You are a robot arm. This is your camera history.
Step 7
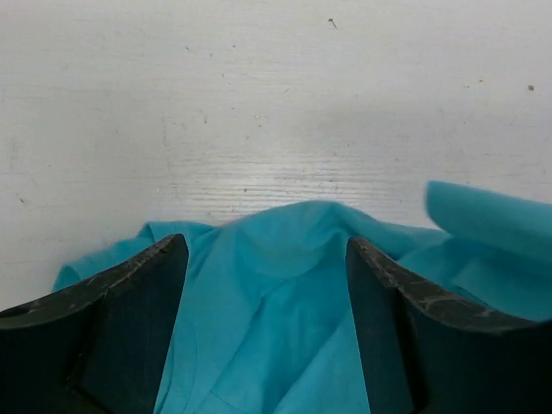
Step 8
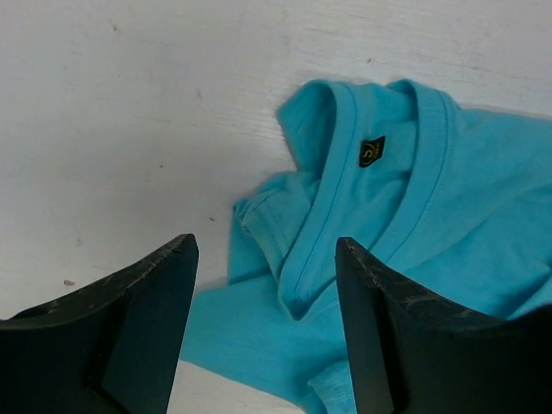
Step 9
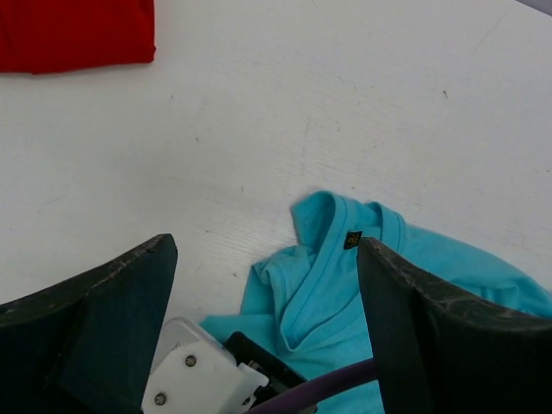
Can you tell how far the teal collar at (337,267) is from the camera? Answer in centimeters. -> The estimated depth of the teal collar at (337,267) from the camera is 34.8 centimeters.
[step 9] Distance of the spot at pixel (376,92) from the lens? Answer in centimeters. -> Relative to the camera, the spot at pixel (376,92) sits at a depth of 42.0 centimeters.
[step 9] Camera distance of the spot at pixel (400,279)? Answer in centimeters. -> The picture puts the spot at pixel (400,279) at a depth of 9.8 centimeters.
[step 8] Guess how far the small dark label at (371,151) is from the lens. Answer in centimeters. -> From the lens, the small dark label at (371,151) is about 22.7 centimeters away.
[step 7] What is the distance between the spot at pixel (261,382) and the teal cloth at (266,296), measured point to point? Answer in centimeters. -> The direct distance between the spot at pixel (261,382) and the teal cloth at (266,296) works out to 6.4 centimeters.
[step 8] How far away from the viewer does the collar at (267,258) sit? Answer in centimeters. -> The camera's distance to the collar at (267,258) comes out to 23.5 centimeters.
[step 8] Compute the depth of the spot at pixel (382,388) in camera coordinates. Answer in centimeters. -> The spot at pixel (382,388) sits 8.3 centimeters from the camera.
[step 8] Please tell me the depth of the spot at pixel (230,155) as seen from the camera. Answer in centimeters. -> In camera coordinates, the spot at pixel (230,155) has a depth of 25.3 centimeters.
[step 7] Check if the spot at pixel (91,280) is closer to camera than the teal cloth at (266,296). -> yep
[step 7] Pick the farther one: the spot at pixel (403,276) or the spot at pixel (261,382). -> From the camera's viewpoint, the farther of the spot at pixel (403,276) and the spot at pixel (261,382) is the spot at pixel (261,382).
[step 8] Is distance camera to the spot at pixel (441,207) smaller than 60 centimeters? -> yep
